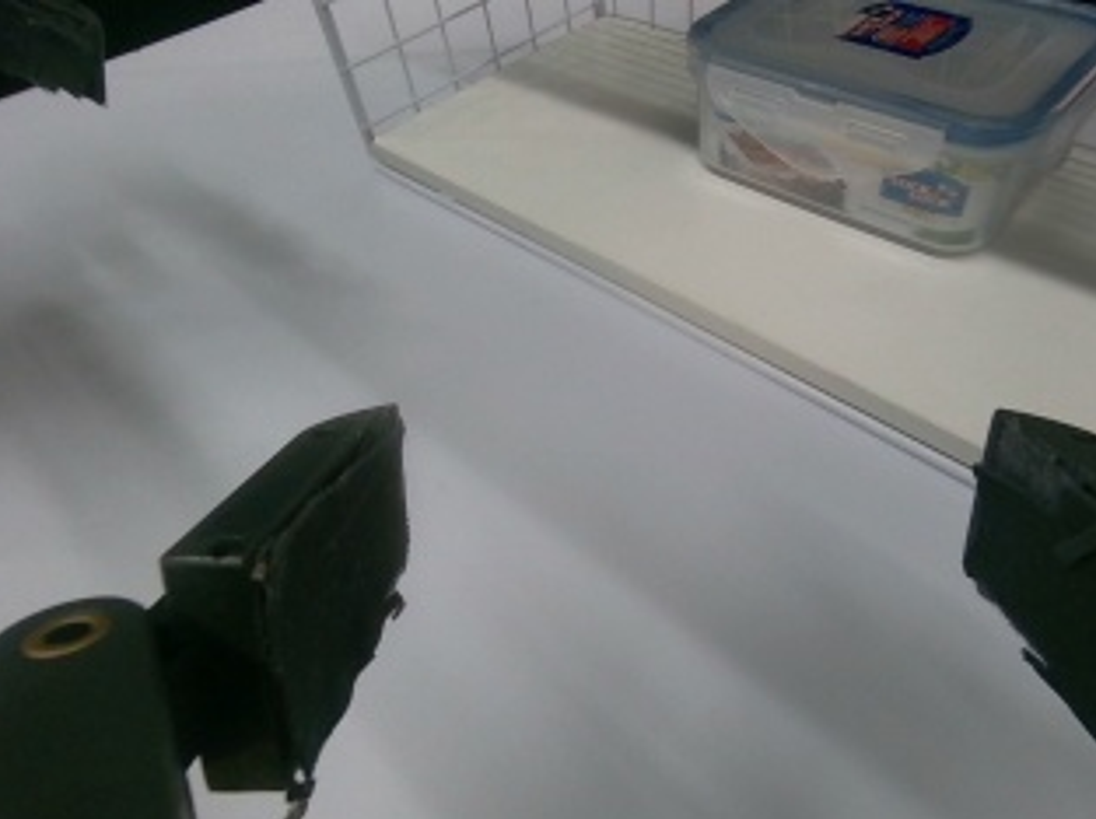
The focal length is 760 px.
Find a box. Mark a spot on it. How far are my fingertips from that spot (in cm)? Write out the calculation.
Where the fingertips would meet: pixel (671, 463), depth ≈ 11.2 cm
Box: pixel (905, 113), depth ≈ 22.2 cm
Forward = object depth − fingertip depth = 22.2 − 11.2 = 11.0 cm
Right of the fingertips ≈ 7.7 cm
Down from the fingertips ≈ -9.6 cm
Distance = √(forward² + right² + down²) = √(11.0² + 7.7² + (-9.6)²) = 16.5 cm
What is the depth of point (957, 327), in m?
0.230
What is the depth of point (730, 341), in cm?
24.5
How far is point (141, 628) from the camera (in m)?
0.061
